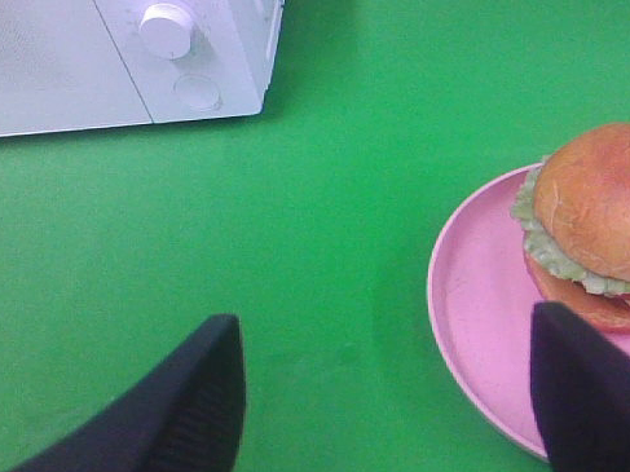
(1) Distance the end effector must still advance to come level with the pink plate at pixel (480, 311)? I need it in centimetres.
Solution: Approximately 24.6 centimetres.
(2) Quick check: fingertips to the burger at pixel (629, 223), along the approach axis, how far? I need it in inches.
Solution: Approximately 7.9 inches.
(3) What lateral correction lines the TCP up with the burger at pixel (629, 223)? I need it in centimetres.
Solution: 13.3 centimetres to the right.
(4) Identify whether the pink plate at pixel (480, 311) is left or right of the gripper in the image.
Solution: Right.
